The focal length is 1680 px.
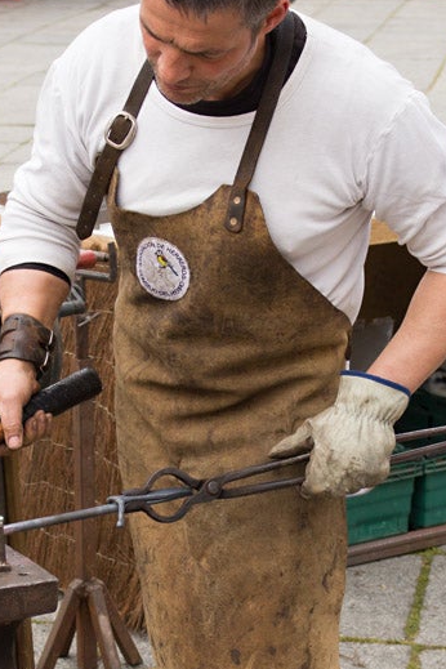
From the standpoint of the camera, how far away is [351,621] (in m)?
4.44

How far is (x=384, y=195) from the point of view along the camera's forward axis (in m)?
2.56

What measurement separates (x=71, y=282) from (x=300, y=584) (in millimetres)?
639

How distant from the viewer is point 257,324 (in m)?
2.63

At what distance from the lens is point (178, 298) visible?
8.65 feet

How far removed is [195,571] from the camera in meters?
2.72

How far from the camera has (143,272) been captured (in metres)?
2.66

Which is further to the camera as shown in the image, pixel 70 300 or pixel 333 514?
pixel 70 300

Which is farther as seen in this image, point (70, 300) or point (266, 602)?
point (70, 300)

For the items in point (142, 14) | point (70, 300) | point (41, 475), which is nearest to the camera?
point (142, 14)

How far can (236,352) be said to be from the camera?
104 inches

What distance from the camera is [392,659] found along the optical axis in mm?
4222

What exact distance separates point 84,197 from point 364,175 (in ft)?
1.58

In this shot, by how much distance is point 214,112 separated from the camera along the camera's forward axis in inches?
99.8

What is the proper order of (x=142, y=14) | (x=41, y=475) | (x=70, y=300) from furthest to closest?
(x=41, y=475)
(x=70, y=300)
(x=142, y=14)

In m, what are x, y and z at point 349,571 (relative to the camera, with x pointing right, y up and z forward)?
(0.36, -0.67, 4.75)

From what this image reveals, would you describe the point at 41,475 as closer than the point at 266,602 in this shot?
No

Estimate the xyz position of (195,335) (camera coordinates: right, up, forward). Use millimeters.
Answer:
(-44, -2, 2670)

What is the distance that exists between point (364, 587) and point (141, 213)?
7.54 ft

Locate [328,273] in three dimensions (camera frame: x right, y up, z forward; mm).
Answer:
(164, 94, 2638)

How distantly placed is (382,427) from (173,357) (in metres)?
0.37

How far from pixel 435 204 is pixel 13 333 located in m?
0.69

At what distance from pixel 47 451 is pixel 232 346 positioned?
1.83m
